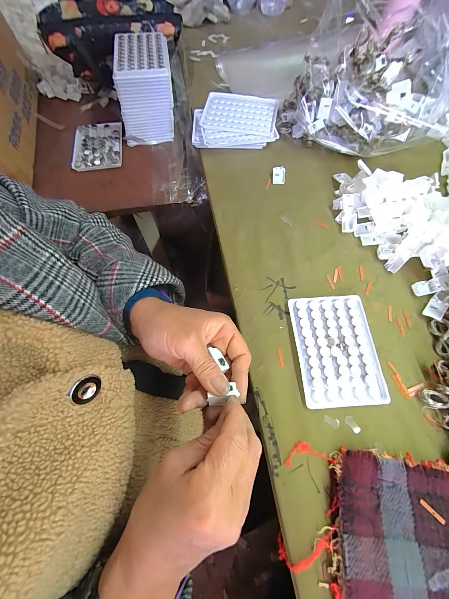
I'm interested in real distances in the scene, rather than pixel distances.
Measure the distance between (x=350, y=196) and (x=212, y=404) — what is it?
1.141 feet

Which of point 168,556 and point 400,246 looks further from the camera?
point 400,246

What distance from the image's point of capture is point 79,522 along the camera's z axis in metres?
0.169

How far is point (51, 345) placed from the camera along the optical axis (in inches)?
7.11

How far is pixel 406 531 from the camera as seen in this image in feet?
0.708

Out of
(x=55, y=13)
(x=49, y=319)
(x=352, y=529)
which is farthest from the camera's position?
(x=55, y=13)

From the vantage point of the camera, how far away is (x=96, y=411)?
19.1 centimetres

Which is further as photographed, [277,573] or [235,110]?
[277,573]

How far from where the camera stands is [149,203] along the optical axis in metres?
0.425

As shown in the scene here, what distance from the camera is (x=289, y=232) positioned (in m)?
0.354

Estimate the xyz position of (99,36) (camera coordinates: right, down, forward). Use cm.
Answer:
(-22.5, -47.3, 43.2)

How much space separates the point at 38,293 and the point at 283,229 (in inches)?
12.03

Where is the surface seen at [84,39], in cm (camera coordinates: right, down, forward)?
(-25.1, -46.6, 43.1)

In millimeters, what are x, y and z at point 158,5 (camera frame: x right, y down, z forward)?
(-118, -527, 431)

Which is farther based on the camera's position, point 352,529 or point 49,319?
point 352,529

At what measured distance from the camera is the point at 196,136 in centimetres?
42.5

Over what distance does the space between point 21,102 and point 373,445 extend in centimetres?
78.8

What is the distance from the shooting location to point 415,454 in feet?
0.823

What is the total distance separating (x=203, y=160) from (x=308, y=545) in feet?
1.696

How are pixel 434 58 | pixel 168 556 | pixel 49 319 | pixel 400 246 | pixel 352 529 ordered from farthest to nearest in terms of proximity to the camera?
pixel 434 58, pixel 400 246, pixel 352 529, pixel 49 319, pixel 168 556

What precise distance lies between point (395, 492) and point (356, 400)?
0.082 m

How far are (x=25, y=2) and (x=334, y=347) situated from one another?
38.76 inches

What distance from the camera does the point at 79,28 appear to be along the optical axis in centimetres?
41.4
